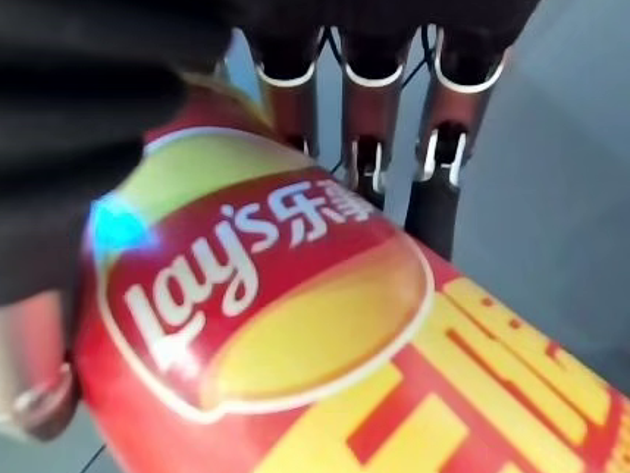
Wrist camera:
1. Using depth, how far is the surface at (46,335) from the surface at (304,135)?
0.089 metres.
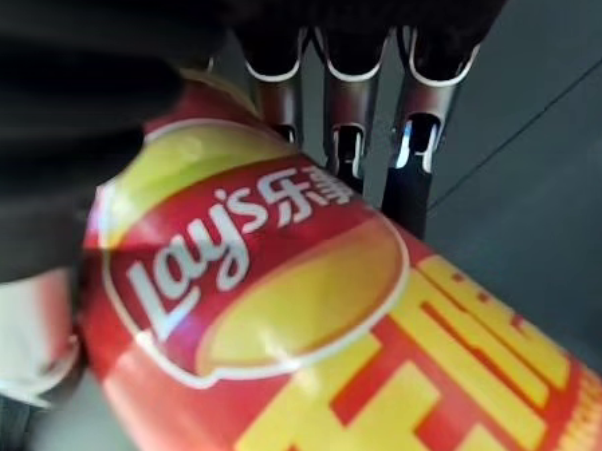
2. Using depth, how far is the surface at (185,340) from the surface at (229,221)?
0.022 metres.
